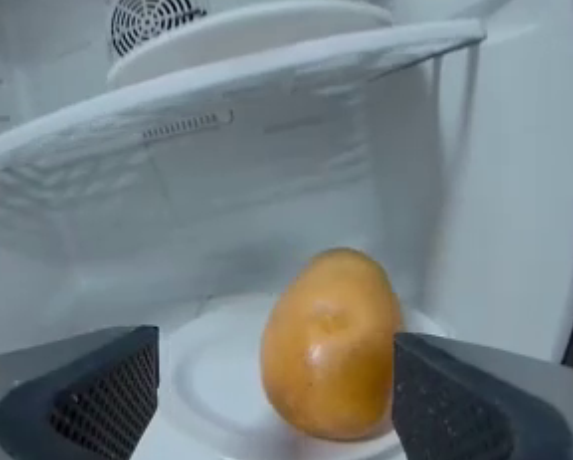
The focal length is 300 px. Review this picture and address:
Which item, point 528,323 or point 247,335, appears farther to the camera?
point 247,335

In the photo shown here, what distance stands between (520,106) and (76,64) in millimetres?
335

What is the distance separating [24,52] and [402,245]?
401mm

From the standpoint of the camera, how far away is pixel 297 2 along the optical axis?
7.9 centimetres

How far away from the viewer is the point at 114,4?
0.665ft

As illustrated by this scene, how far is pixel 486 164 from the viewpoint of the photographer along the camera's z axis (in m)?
0.102

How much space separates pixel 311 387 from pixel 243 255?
0.604 ft

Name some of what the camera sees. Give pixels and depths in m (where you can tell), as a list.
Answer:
- wire shelf (225, 116)
- white plate (205, 389): 0.157 m

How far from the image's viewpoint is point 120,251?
11.30 inches

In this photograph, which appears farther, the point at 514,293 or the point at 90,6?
the point at 90,6

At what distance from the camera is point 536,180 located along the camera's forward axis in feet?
0.261

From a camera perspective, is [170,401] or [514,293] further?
[170,401]

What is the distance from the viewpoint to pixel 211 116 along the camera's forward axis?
244mm

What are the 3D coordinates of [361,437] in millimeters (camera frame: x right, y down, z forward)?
(32, 88, 115)

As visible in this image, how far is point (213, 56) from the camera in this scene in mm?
90

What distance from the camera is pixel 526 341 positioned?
3.80 inches

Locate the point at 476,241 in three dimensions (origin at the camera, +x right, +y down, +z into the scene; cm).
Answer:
(8.2, 0.7, 12.0)

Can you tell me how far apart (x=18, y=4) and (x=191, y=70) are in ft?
1.049
